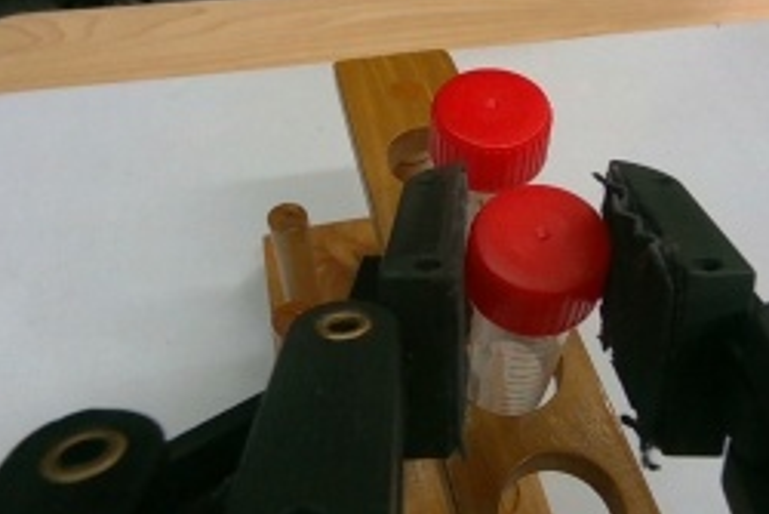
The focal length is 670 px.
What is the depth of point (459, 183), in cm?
9.4
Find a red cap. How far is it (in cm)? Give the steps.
Pixel: (539, 238)
Endpoints: (536, 186), (536, 333)
Span in the image = 333 − 186 = 147 px
True span ≈ 1.9 cm
Distance = focal length × true span ÷ span in the image = 670 × 1.9 ÷ 147 = 8.7 cm
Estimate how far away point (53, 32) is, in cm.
36.0
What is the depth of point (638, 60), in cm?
35.1
